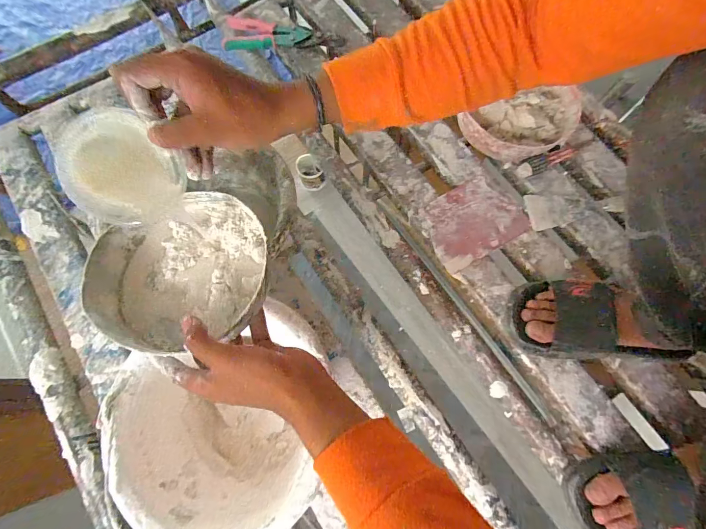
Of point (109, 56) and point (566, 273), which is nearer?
point (566, 273)

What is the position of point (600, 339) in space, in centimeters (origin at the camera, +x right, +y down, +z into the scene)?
(35.5, 10.7, 50.7)

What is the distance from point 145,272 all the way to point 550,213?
0.62m

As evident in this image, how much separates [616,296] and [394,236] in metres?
0.34

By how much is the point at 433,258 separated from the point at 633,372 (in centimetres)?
34.5

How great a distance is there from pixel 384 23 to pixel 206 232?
2.150ft

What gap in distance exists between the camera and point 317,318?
1.912 ft

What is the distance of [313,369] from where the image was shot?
1.003 ft

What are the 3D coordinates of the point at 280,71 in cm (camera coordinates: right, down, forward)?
(-15.2, -40.4, 73.9)

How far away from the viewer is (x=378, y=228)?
618 millimetres

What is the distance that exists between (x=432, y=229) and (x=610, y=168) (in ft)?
1.16

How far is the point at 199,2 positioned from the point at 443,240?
0.82 m

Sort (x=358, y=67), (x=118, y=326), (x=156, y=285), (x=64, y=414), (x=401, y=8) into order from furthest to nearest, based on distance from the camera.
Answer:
(x=401, y=8) > (x=64, y=414) > (x=156, y=285) > (x=118, y=326) > (x=358, y=67)

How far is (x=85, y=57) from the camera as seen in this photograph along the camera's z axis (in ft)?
2.68

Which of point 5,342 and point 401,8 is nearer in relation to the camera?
point 5,342

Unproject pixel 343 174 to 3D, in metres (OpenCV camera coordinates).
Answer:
(-0.017, -0.166, 0.651)

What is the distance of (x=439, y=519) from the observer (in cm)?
22.6

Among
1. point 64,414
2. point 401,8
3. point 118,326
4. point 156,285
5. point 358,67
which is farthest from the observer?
point 401,8

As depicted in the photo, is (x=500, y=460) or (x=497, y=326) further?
(x=500, y=460)

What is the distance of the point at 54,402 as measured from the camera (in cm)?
53.5

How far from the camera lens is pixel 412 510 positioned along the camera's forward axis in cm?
22.7

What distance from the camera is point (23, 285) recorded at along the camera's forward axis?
596mm

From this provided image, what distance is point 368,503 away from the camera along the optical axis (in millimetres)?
232
